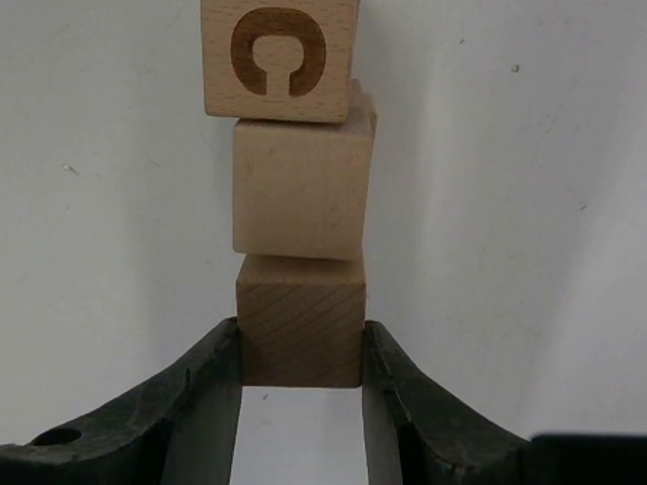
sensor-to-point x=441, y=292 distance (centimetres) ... 25
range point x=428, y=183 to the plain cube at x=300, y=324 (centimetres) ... 12
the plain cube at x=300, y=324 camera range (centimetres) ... 13
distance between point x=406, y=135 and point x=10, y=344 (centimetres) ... 21
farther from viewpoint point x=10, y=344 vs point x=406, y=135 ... point x=10, y=344
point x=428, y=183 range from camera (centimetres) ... 23
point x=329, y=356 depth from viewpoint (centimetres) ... 14
